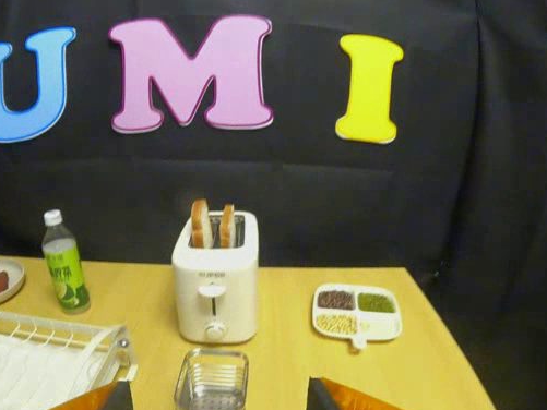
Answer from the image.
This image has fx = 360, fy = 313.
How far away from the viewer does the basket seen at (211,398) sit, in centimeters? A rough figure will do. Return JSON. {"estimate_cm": 37}
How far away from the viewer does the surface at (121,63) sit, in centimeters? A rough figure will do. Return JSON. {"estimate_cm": 67}
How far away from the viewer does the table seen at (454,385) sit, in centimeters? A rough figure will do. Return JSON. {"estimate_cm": 42}
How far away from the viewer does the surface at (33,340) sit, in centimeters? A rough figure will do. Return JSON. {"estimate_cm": 44}
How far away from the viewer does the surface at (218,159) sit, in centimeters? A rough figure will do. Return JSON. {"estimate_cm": 78}
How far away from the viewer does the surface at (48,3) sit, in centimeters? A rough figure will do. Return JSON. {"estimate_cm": 58}
